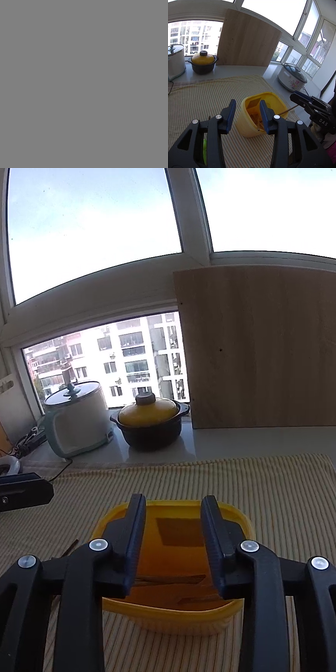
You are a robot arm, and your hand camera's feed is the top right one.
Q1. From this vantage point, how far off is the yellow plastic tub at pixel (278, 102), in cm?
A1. 27.0 cm

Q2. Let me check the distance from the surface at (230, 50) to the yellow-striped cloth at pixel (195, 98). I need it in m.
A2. 0.394 m

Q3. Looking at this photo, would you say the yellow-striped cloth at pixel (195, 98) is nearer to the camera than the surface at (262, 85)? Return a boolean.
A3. true

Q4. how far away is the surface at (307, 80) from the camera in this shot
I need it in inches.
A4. 47.6 in

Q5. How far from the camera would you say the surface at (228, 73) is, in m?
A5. 0.507 m

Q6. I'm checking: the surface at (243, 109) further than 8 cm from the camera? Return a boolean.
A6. true

